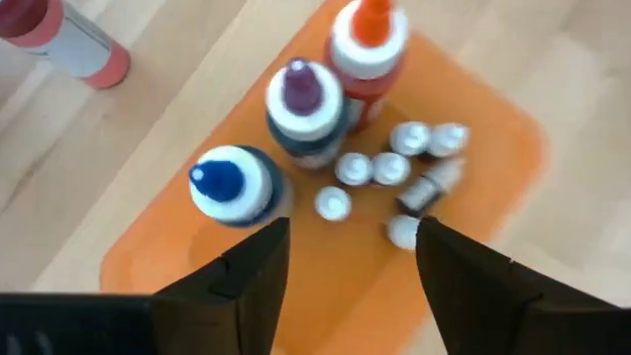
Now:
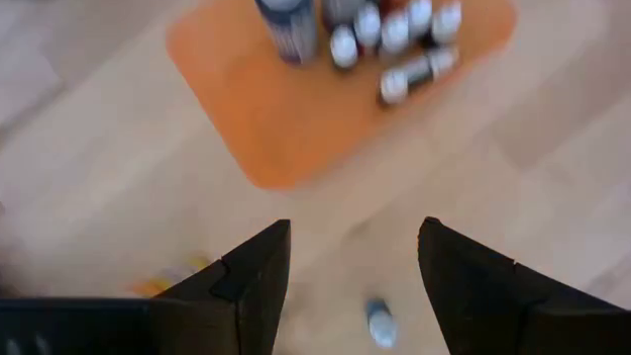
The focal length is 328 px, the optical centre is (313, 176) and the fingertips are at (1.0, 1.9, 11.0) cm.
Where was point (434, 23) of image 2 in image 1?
[432, 145]
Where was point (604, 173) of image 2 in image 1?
out of view
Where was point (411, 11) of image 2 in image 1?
[403, 146]
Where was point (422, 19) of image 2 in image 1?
[418, 148]
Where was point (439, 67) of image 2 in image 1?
[448, 181]
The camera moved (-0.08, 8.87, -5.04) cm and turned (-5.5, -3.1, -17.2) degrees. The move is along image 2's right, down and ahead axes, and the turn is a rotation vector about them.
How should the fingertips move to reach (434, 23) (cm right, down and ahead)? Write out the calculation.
Same point in image 1: (432, 145)
Lens distortion: small
Without the rotation = (432, 145) rotated by (5.5, 3.1, 17.2) degrees = (462, 153)
Shift in y = 153 - 23 = 130 px
Pixels from centre = 153 - 176 = -23 px
Depth = (focal length × move down - pixels from centre × move ahead) / shift = (328 × 8.87 - (-23) × (-5.04)) / 130 = (2909.36 - 115.92) / 130 = 2793.44 / 130 = 21.5 cm
Right of the camera = (x - centre x) × depth / focal length = (434 - 313) × 21.5 / 328 = 7.9 cm
Down from the camera = (y - centre y) × depth / focal length = (23 - 176) × 21.5 / 328 = -10.0 cm
Offset = (right, down, depth) - fingertips = (7.9, -10.0, 21.5) - (1.0, 1.9, 11.0) = (6.9, -11.9, 10.5) cm
Is that point where the fingertips would close? no
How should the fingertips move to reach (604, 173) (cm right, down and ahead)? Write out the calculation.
Same point in image 1: out of view, so can't triangulate
Estimated depth ≈ 25.3 cm
Right of the camera ≈ 22.7 cm
Down from the camera ≈ -0.3 cm
Offset = (right, down, depth) - fingertips = (22.7, -0.3, 25.3) - (1.0, 1.9, 11.0) = (21.7, -2.2, 14.3) cm
Is that point where the fingertips would close? no
